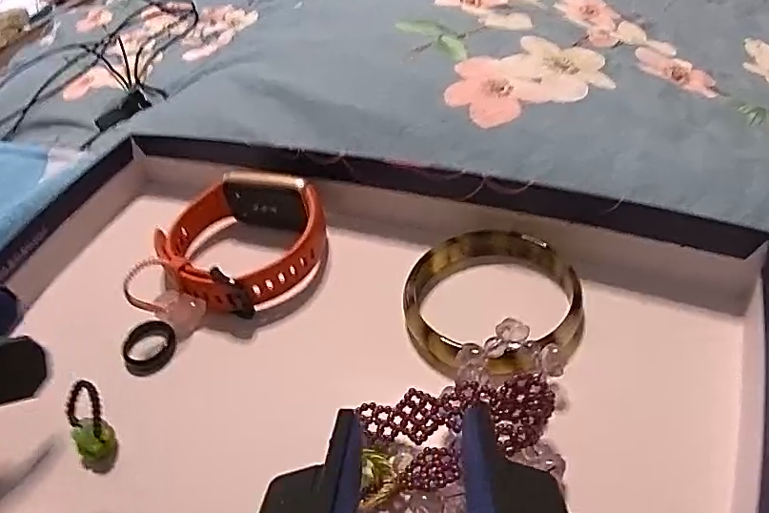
### To get the orange watch over to the tray at 667,429, would it have to move closer to the camera or farther from the camera?
closer

### In comparison with the tray at 667,429, is the orange watch positioned left or right in the photo?
left

### Is the orange watch more than 10 centimeters wide from edge to edge?
no

### Direction in the image for moving the tray at 667,429 to the orange watch? Answer up or down.
up

